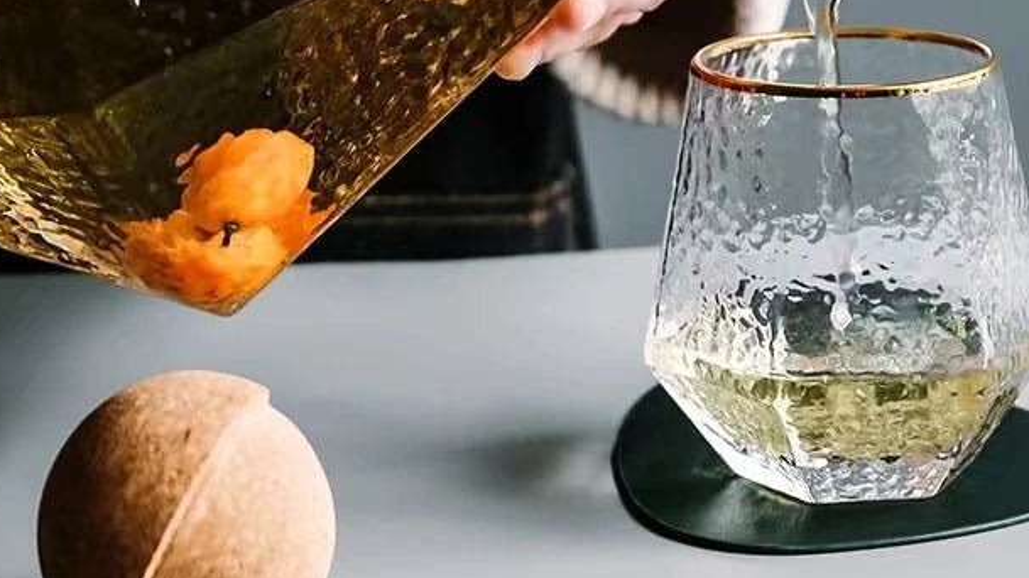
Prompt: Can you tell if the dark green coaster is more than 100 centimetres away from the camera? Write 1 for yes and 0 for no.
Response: 0

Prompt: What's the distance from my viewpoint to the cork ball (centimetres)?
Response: 65.4 centimetres

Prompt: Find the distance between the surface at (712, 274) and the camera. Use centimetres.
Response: 73.7 centimetres

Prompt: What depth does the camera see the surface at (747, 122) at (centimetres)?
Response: 72.8 centimetres

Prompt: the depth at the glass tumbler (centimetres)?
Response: 73.3 centimetres

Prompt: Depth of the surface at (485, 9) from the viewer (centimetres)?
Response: 69.5 centimetres

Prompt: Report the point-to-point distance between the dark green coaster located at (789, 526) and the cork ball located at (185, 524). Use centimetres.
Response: 14.6 centimetres

